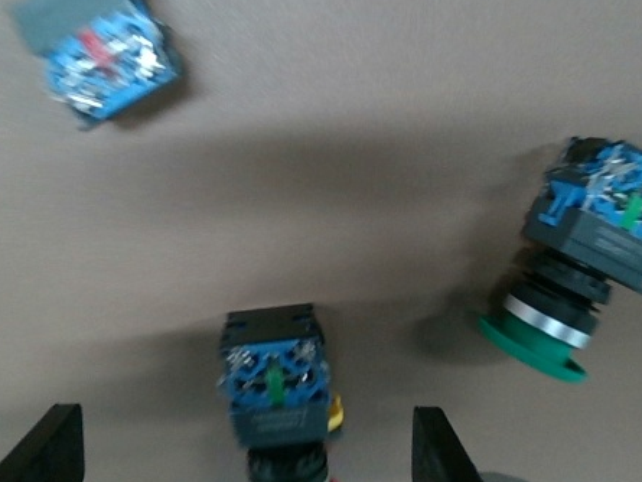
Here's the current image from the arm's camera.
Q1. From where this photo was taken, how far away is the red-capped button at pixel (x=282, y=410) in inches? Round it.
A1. 8

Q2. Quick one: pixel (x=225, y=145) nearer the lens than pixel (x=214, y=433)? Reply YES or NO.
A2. YES.

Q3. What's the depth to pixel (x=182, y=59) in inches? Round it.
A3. 7

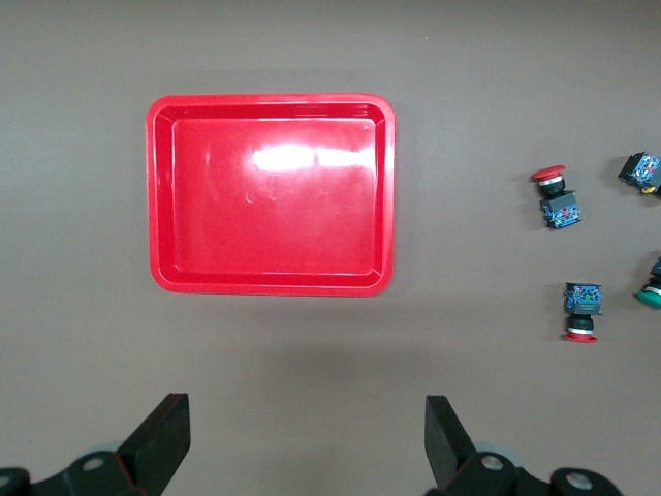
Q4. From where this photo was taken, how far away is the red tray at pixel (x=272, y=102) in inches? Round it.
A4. 20

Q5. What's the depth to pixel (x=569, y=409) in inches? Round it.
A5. 22

